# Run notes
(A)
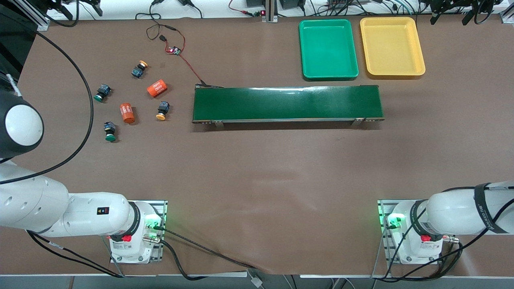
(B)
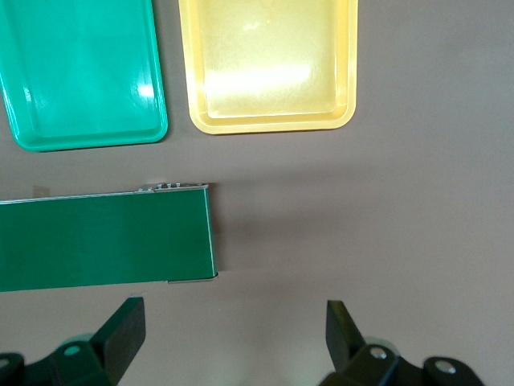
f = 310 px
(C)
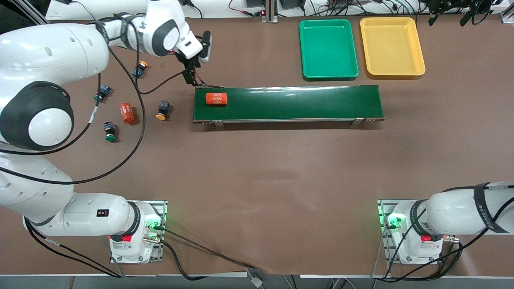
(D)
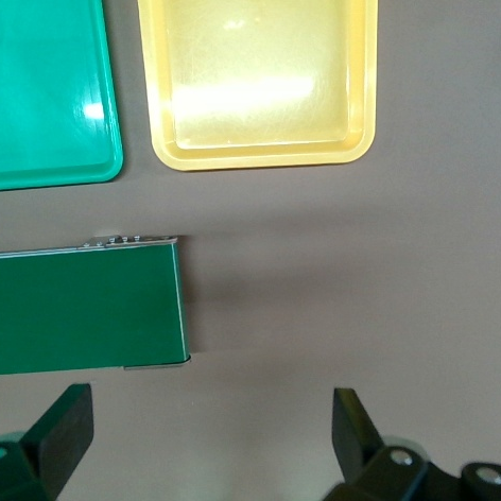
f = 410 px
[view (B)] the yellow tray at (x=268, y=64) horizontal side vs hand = Right.
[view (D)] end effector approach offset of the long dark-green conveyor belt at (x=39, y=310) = 12.7 inches.
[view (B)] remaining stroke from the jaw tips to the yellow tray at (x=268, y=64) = 14.5 inches.
